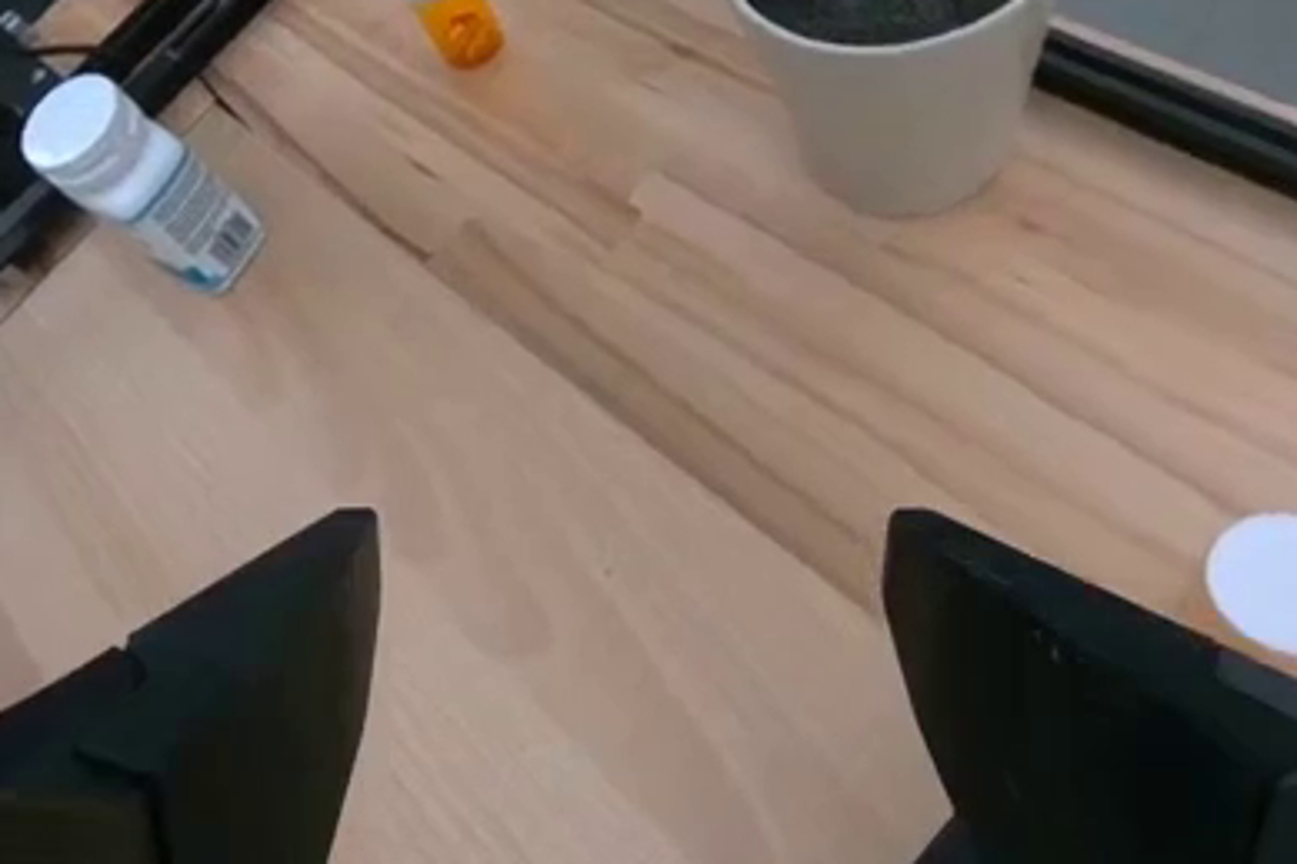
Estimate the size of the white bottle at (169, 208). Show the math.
Actual size ≈ 9.1 cm
Edge pixels: (44, 101), (242, 270)
Size in pixels = √((242 - 44)² + (270 - 101)²) = 260 px
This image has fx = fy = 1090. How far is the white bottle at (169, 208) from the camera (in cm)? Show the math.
Depth = focal length · actual size / size in pixels = 1090 · 9.1 / 260 = 38.1 cm
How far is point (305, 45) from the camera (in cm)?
70.3
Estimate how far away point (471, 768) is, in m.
0.309
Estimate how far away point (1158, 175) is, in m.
0.474
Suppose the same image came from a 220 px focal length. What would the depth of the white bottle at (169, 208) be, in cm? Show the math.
Depth = focal length · actual size / size in pixels = 220 · 9.1 / 260 = 7.7 cm
